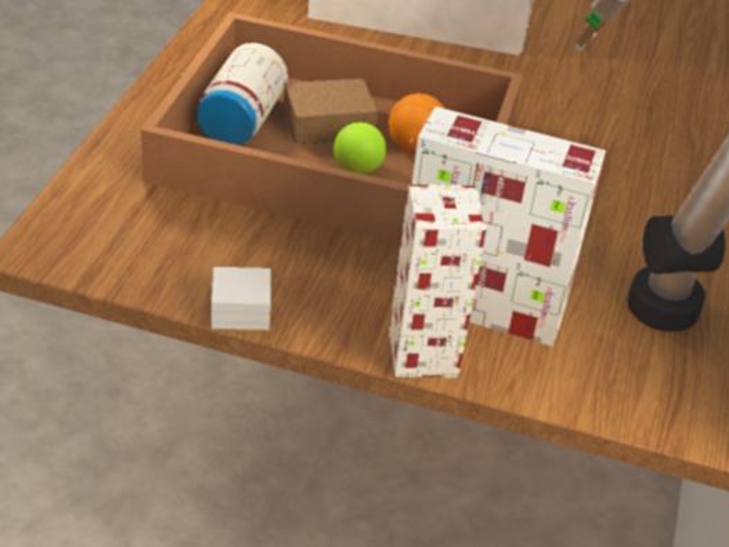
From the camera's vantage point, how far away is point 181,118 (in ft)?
5.116

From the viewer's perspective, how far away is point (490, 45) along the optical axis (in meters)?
1.815

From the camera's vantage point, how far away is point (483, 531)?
6.669 feet

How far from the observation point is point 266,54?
1604mm

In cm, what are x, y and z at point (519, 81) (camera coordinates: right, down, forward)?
(19.8, -24.6, 161.7)

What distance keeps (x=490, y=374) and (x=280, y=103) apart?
1.764ft

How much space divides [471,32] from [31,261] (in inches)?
29.36

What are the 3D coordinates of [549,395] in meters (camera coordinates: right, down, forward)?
(0.190, 0.125, 1.296)

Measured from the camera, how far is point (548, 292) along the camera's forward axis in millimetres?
1310

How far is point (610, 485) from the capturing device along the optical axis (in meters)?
2.130

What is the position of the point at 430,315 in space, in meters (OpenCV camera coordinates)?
(0.065, 0.041, 1.243)

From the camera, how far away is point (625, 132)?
1.685m

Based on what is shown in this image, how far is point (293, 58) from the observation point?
1.692 meters

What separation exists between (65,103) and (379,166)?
148.6 cm

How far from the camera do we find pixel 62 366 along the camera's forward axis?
7.325 feet
